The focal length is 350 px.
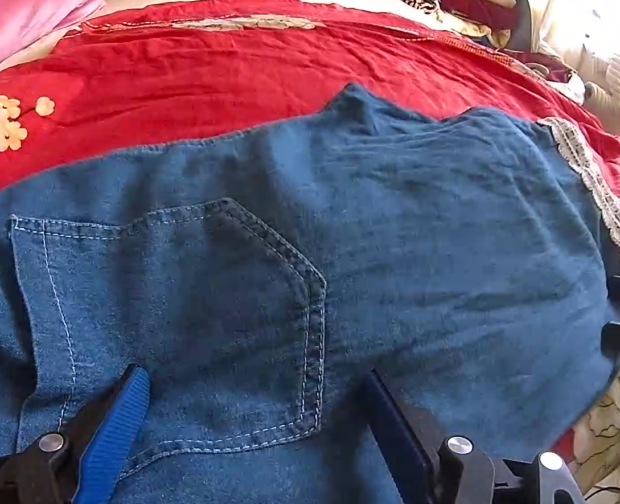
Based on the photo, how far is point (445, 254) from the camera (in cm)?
14.3

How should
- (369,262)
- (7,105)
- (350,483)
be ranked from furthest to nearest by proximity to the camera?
(7,105)
(369,262)
(350,483)

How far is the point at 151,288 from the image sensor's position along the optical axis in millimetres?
107

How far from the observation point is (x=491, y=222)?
0.529 ft

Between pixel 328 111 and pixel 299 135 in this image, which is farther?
pixel 328 111

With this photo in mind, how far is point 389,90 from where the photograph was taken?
0.279 meters

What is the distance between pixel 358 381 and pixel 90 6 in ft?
3.027

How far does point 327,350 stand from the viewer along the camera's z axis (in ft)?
0.359

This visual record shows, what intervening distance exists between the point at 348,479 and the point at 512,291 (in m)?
0.109

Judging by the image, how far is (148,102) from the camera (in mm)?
207

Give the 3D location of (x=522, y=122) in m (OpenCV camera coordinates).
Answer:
(0.188, -0.114, 0.248)

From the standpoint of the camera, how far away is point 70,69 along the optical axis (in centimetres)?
21.5

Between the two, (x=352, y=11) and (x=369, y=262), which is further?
(x=352, y=11)

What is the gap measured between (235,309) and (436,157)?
13.7cm

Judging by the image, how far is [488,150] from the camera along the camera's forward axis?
19.9 centimetres

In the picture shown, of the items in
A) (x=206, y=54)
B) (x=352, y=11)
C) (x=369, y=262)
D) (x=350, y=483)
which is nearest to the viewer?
(x=350, y=483)

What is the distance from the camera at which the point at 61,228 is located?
104 mm

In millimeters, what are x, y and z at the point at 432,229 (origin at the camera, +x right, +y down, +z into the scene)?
(55, -11, 149)

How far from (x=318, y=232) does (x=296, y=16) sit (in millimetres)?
492

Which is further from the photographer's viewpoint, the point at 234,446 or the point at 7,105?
the point at 7,105

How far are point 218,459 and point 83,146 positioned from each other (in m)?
0.188

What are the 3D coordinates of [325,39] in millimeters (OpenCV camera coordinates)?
(27, -242, 347)

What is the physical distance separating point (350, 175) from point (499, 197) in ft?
0.290
